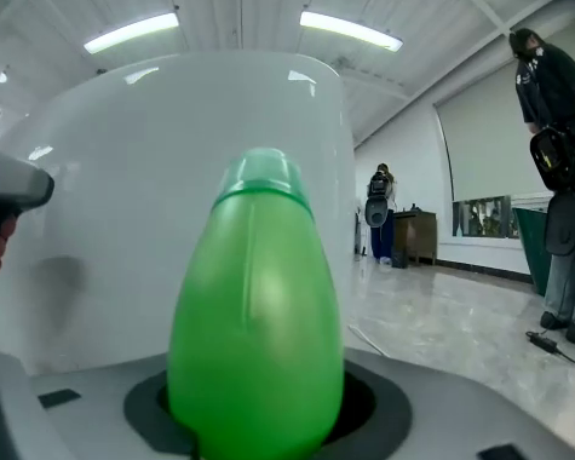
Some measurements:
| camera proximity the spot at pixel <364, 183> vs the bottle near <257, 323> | The bottle near <257, 323>. |
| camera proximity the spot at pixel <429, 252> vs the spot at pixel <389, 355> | The spot at pixel <389, 355>. |
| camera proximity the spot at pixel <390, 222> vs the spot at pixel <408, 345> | The spot at pixel <408, 345>. |
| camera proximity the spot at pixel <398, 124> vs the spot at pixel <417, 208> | The spot at pixel <417, 208>. |
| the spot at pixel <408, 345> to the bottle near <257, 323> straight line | 0.72 m. |
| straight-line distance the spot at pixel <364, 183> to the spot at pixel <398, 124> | 1.56 m. |
